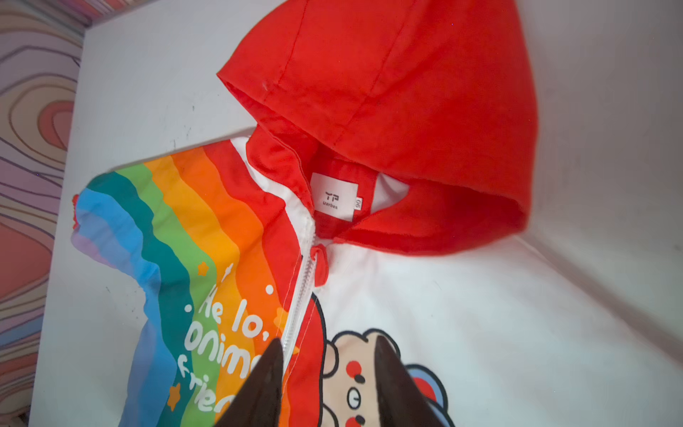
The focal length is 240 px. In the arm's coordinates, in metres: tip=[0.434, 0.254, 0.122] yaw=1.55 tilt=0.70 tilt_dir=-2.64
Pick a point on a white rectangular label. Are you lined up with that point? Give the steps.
White rectangular label: pixel (335, 193)
Where the gripper would land if lowered vertically: (386, 300)
Offset right in the image ≈ -0.040 m
Offset up in the image ≈ 0.080 m
Image right, in the arm's axes = (cos(yaw), sin(yaw)) = (cos(1.55), sin(1.55)) = (0.021, 1.000)
Image up, in the arm's axes = (-sin(yaw), cos(yaw)) = (-1.000, 0.021)
Move = offset right × image right + offset up × image up = -0.040 × (0.021, 1.000) + 0.080 × (-1.000, 0.021) = (-0.081, -0.038) m
Goal = tip + move = (0.434, 0.254) + (-0.081, -0.038) = (0.353, 0.216) m
Distance to move = √((-0.081)² + (-0.038)²) = 0.089 m
Lined up (within 0.02 m)? 0.089 ≥ 0.02, so no
